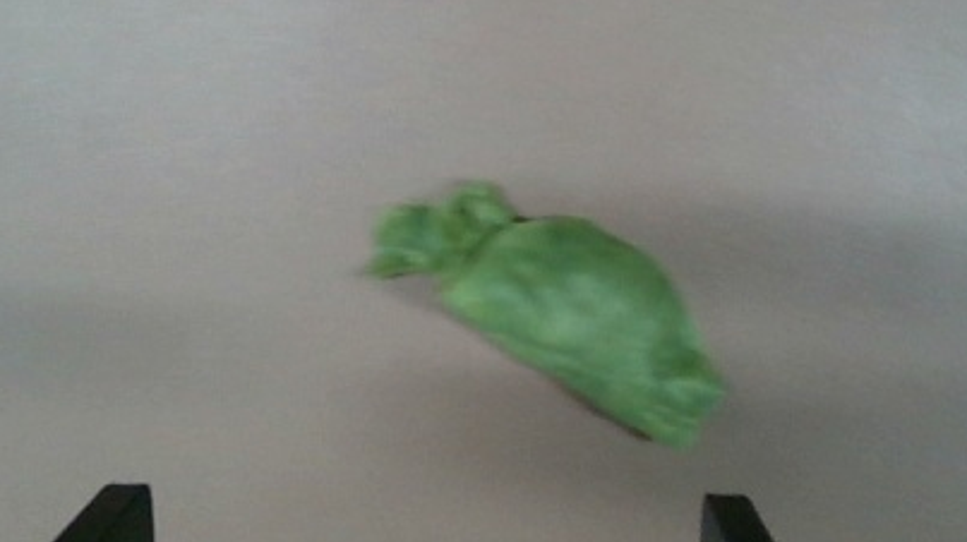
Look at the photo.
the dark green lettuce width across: 5.3 cm
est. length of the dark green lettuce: 13.3 cm
